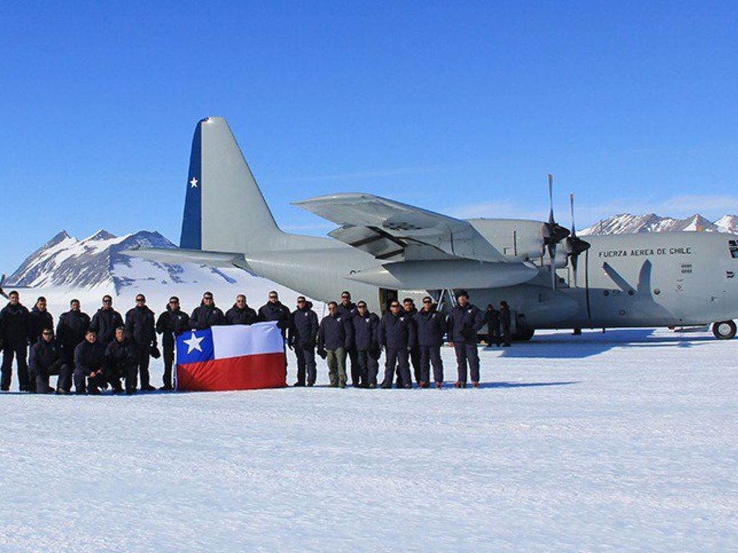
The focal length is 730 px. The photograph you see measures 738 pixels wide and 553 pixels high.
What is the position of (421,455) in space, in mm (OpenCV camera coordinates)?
(504, 1703, 6973)

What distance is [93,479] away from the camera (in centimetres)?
612

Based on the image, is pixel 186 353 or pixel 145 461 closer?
pixel 145 461

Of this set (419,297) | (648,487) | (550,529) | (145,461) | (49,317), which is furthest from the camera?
(419,297)

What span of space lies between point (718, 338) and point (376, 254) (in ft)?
34.7

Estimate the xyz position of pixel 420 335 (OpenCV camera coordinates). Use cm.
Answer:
(85, 97, 1216)

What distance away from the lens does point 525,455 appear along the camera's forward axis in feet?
22.7

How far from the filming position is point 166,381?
12.6m

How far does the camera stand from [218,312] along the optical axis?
13.2 m

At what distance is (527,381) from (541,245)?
21.0 feet

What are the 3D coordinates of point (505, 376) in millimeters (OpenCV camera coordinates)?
(2558, 1883, 13734)

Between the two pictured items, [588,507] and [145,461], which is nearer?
[588,507]

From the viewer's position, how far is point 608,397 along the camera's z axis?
1059 centimetres

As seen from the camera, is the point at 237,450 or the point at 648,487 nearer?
the point at 648,487

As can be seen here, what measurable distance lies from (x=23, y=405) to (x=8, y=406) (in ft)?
0.65

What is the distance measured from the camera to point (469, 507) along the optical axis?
524 centimetres

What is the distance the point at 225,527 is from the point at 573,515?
2.35 meters

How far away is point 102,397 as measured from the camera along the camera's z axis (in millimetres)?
11508

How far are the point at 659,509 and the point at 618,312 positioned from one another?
55.8 ft

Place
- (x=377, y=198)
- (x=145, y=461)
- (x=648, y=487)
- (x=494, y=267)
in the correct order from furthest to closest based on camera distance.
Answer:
(x=494, y=267) > (x=377, y=198) > (x=145, y=461) > (x=648, y=487)

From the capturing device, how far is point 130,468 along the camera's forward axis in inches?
257

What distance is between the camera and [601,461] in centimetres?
658

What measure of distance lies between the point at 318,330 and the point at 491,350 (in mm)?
8572
